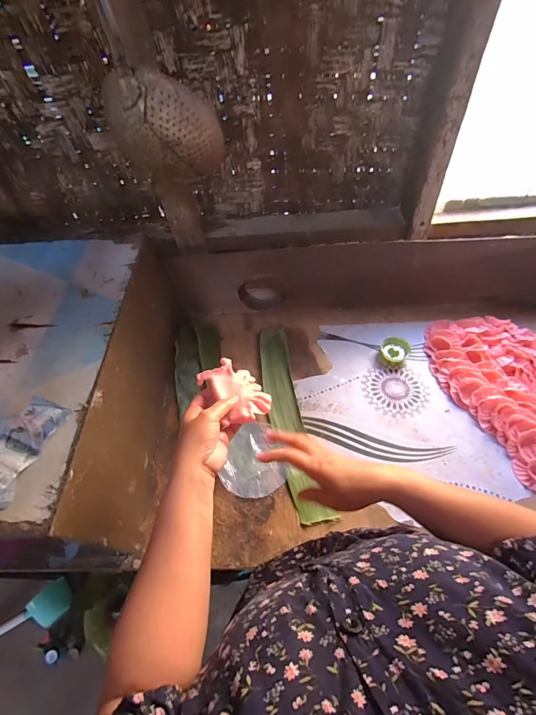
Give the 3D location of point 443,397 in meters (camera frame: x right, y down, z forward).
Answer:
(0.355, 0.081, 0.669)

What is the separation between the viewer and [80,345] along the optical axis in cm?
49.7

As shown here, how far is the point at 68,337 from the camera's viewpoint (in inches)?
20.09

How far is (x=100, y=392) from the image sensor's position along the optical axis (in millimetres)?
460

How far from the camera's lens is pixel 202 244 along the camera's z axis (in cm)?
74.9

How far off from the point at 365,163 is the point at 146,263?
0.522 m

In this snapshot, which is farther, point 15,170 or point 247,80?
point 15,170

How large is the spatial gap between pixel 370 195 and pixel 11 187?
84.2 cm

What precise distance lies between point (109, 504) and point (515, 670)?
46.9 centimetres

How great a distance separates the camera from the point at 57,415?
1.405 ft

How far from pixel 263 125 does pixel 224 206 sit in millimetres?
203

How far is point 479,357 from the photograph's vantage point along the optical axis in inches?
26.79

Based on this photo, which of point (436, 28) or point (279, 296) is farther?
point (279, 296)

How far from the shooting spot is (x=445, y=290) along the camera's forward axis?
0.855 metres

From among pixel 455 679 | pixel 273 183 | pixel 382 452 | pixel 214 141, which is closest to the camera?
pixel 455 679

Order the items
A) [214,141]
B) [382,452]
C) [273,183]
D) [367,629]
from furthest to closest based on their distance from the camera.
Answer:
[273,183] → [382,452] → [214,141] → [367,629]

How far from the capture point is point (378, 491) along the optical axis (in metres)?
0.359

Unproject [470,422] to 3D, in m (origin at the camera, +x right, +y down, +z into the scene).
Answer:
(0.390, 0.126, 0.635)

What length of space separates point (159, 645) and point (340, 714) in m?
0.164

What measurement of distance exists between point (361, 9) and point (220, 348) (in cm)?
65.1

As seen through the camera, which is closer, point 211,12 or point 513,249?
point 211,12

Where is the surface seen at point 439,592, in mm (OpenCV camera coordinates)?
(124, 169, 237)

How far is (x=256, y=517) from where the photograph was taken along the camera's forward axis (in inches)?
22.20
